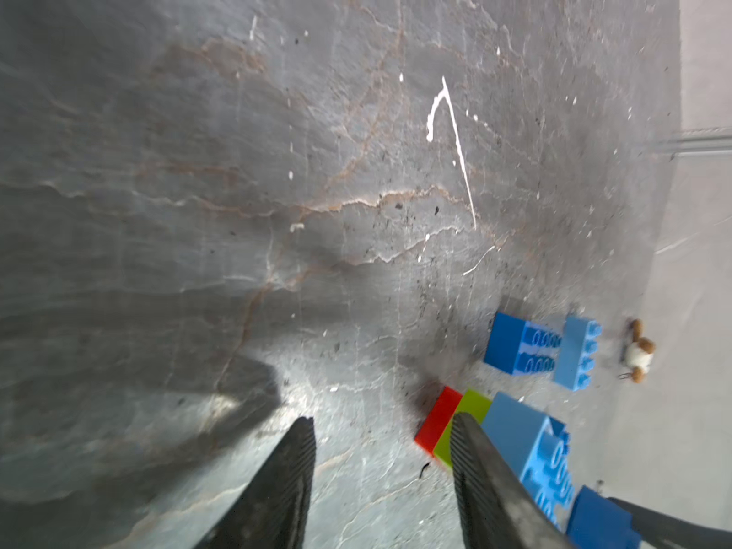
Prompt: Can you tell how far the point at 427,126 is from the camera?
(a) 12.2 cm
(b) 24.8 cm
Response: a

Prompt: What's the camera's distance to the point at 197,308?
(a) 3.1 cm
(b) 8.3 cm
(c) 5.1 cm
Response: b

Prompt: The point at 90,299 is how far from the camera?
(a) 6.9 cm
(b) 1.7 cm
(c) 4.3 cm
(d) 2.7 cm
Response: a

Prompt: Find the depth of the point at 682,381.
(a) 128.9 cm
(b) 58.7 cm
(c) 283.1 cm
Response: b

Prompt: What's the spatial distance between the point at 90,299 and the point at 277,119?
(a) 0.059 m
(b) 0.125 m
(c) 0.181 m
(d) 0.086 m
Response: a

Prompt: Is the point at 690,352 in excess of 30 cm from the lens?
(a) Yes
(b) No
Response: a

